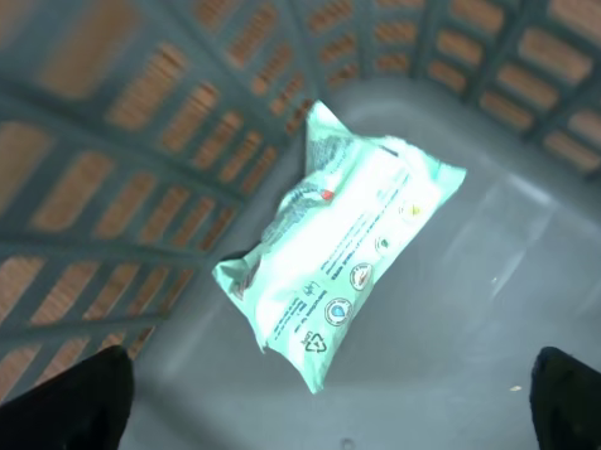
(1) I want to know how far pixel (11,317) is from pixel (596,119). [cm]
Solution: Around 21.7 centimeters, point to point.
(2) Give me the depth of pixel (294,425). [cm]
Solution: It's roughly 21.7 centimeters from the lens.
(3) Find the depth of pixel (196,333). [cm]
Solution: Roughly 23.0 centimeters from the viewpoint.
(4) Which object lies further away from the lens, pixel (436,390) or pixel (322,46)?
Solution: The farther one is pixel (436,390).
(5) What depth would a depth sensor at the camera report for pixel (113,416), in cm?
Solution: Maybe 9.0 centimeters.
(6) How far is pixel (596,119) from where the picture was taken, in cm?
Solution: The camera is 15.1 centimeters from pixel (596,119).
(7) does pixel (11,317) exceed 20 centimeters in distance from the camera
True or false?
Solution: false
